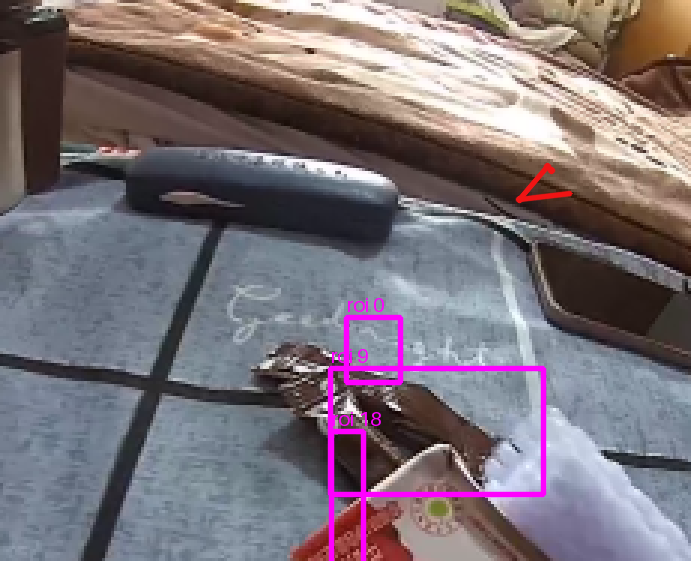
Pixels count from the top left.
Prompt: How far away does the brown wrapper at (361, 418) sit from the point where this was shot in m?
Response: Approx. 0.184 metres.

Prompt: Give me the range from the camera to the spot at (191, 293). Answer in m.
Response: Approx. 0.243 metres.

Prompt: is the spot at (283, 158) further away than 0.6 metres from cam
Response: No.

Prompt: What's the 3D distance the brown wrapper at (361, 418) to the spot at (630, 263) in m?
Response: Approx. 0.257 metres.

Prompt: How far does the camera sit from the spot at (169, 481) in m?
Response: Approx. 0.165 metres.

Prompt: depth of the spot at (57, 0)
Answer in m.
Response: Approx. 1.655 metres.

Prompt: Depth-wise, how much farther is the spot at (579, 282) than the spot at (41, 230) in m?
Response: Approx. 0.058 metres.

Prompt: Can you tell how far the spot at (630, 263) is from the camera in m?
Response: Approx. 0.353 metres.

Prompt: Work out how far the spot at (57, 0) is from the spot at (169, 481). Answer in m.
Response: Approx. 2.065 metres.

